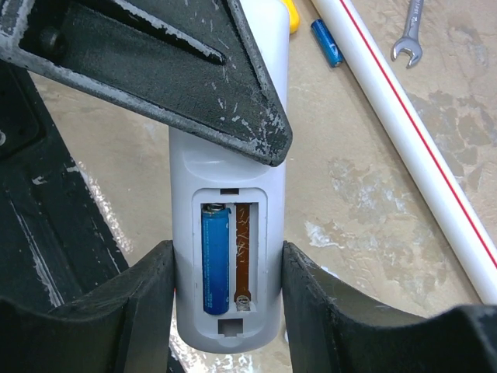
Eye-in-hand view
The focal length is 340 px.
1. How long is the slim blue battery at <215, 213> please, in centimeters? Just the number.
4.2
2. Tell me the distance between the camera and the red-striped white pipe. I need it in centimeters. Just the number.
23.5
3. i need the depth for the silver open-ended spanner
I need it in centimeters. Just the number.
28.5
